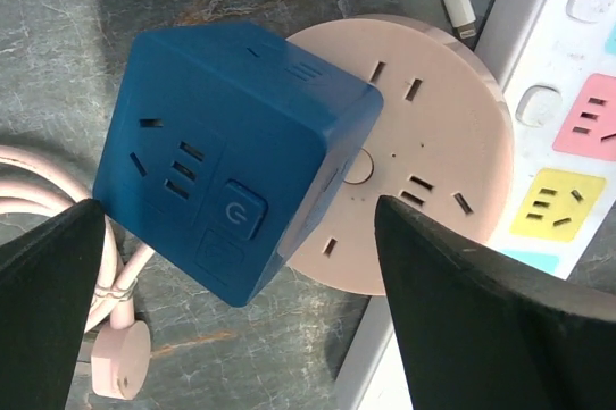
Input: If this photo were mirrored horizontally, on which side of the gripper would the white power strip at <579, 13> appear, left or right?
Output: left
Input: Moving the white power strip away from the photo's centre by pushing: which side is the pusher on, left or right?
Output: left
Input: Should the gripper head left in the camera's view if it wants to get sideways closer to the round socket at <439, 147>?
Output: no
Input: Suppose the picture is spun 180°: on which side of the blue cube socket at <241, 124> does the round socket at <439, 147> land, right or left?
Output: left
